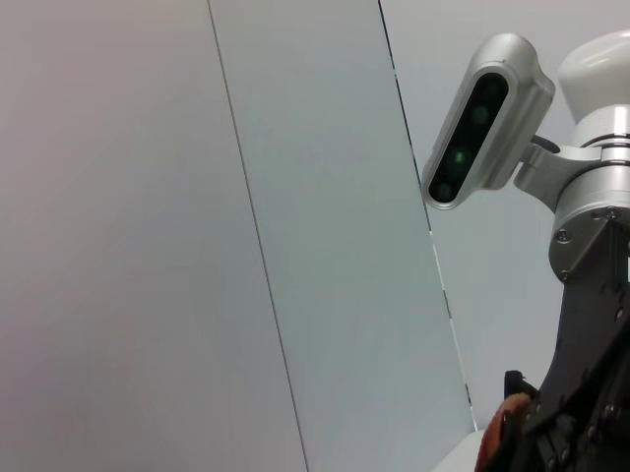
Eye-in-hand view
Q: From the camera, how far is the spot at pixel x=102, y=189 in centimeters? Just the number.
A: 46.6
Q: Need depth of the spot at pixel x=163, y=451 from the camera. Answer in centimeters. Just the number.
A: 46.8
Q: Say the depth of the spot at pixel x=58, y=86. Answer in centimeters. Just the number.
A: 45.2
